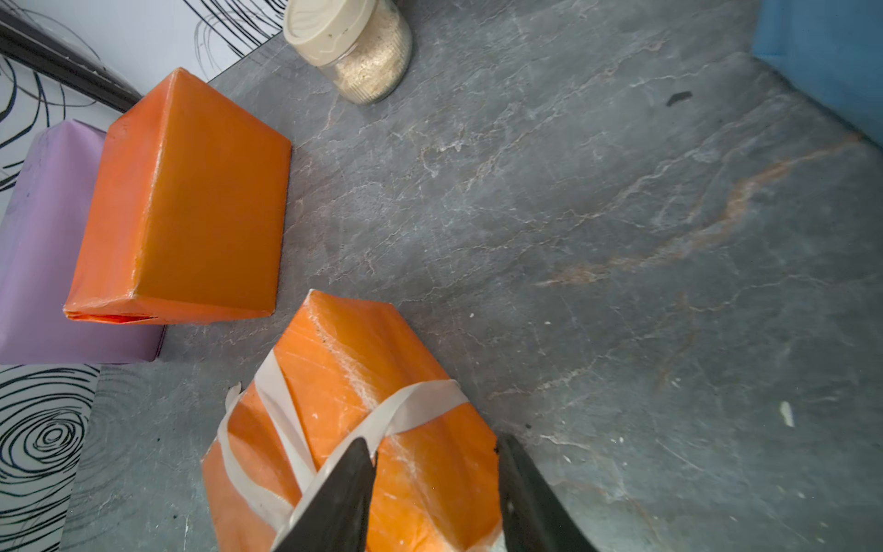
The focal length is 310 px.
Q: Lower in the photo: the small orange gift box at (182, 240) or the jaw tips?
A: The jaw tips
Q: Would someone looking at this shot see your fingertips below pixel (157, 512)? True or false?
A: False
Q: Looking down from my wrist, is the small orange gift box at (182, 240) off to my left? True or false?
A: True
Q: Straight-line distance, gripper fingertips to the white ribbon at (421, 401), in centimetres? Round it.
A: 4
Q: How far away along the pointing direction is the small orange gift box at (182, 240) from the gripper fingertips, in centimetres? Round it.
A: 16
